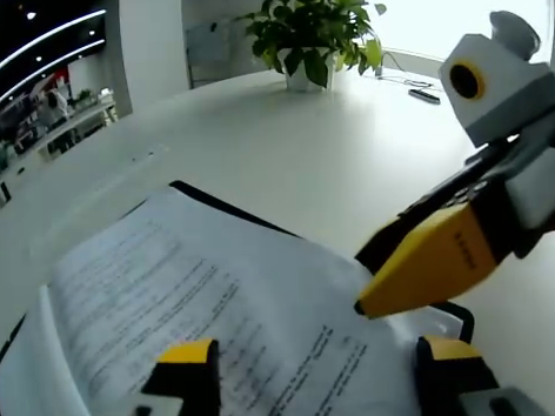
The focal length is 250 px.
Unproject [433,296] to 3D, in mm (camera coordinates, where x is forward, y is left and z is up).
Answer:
(63, -48, -27)

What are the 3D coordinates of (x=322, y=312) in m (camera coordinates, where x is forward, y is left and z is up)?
(0.125, -0.024, -0.057)

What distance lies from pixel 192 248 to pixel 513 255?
0.272 metres

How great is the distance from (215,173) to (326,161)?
0.130 meters

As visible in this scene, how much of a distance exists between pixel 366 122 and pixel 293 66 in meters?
0.274

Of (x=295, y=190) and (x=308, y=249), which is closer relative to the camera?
(x=308, y=249)

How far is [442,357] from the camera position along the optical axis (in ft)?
0.224

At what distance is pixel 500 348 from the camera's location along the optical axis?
8.7 centimetres

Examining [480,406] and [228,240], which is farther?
[228,240]

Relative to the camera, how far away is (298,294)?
5.39 inches

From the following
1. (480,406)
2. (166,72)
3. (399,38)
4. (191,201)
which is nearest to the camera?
(480,406)

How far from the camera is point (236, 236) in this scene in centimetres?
18.6

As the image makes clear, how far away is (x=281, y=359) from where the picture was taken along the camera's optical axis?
10.7 cm

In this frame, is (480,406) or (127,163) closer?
(480,406)

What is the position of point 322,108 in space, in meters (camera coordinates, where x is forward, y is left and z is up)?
(0.468, -0.085, 0.202)

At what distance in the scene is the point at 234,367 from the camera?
0.348 feet

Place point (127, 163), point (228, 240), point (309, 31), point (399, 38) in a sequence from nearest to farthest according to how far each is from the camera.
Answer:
1. point (228, 240)
2. point (127, 163)
3. point (309, 31)
4. point (399, 38)

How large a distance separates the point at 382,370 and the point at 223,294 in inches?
3.97

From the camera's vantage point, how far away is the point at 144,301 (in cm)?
14.3

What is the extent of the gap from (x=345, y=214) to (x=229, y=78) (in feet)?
10.019

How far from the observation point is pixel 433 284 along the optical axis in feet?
0.205

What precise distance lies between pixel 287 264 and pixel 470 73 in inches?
6.50

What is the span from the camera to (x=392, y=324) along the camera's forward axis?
109 mm
